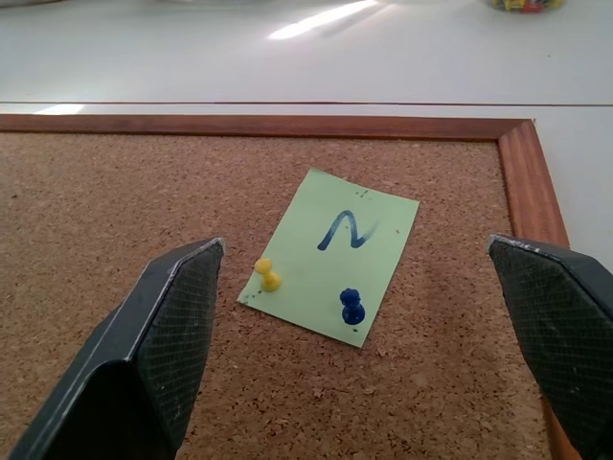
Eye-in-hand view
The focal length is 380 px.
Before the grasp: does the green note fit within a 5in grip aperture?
yes
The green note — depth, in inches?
6.0in
